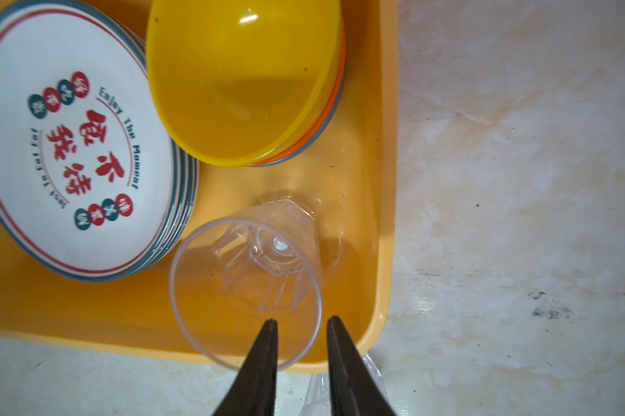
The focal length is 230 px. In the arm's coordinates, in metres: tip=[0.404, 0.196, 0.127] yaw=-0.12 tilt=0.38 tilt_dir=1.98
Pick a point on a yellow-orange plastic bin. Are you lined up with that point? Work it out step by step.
Yellow-orange plastic bin: at (117, 316)
Spot straight below the gripper: (324, 241)
Gap right in the image ~ -0.165 m
Gap up in the image ~ -0.055 m
Image right, in the arm's axes = (cos(yaw), sin(yaw)) = (cos(-0.12), sin(-0.12)) = (0.993, -0.120)
Image up, in the arm's axes = (-sin(yaw), cos(yaw)) = (0.120, 0.993)
Move = gap right * image right + gap up * image up = -0.165 * (0.993, -0.120) + (-0.055) * (0.120, 0.993) = (-0.170, -0.035) m
Target = tip + move = (0.404, 0.196) + (-0.170, -0.035) = (0.234, 0.161) m
Length of the move = sqrt((-0.170)**2 + (-0.035)**2) = 0.174 m
Lined up (within 0.02 m)? 0.174 >= 0.02, so no
